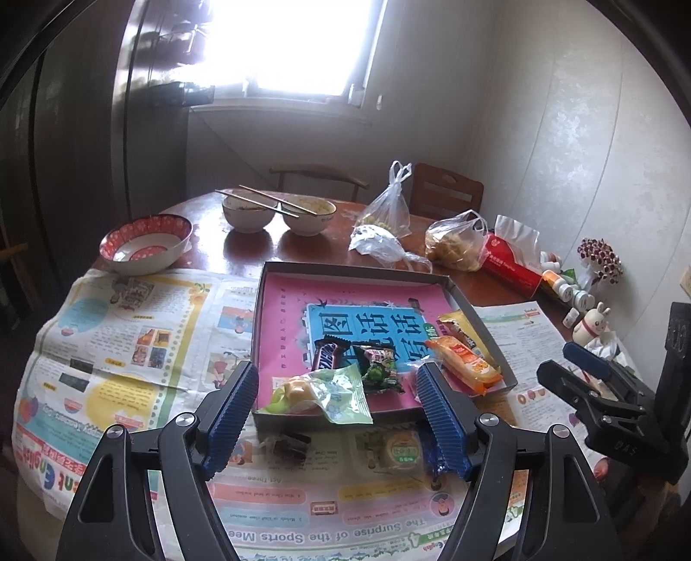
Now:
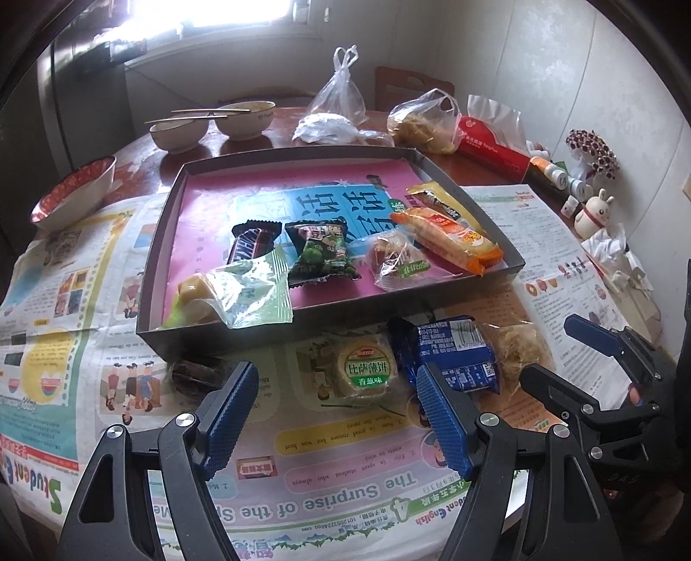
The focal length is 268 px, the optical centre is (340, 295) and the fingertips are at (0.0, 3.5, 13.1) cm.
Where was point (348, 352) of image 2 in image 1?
[394, 440]
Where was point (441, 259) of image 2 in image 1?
[458, 380]
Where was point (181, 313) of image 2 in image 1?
[288, 405]
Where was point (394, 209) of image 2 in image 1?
[427, 333]
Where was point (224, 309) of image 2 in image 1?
[324, 408]
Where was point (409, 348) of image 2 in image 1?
[430, 440]
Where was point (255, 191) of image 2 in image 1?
[323, 302]
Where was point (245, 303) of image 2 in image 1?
[336, 405]
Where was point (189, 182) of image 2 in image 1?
[268, 279]
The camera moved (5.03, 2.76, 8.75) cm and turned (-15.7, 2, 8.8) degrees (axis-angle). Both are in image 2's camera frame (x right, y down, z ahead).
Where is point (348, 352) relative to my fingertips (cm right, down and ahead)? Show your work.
Match in image 1: (394, 440)
Lens distortion: too large to triangulate
Estimated depth ~ 15.2 cm
Right of the camera = (x - centre x) * depth / focal length = (348 - 340) * 15.2 / 268 = 0.5 cm
Down from the camera = (y - centre y) * depth / focal length = (352 - 295) * 15.2 / 268 = 3.2 cm
From the fingertips = (right, down, depth) - fingertips = (0.5, 3.2, 15.2) - (0.0, 3.5, 13.1) = (0.5, -0.3, 2.1) cm
Is that point where the fingertips would close? no
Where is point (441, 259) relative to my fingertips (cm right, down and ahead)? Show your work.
Match in image 1: (458, 380)
Lens distortion: too large to triangulate
Estimated depth ~ 20.3 cm
Right of the camera ~ 8.1 cm
Down from the camera ~ -3.0 cm
From the fingertips = (right, down, depth) - fingertips = (8.1, -3.0, 20.3) - (0.0, 3.5, 13.1) = (8.1, -6.5, 7.2) cm
Is that point where the fingertips would close? no
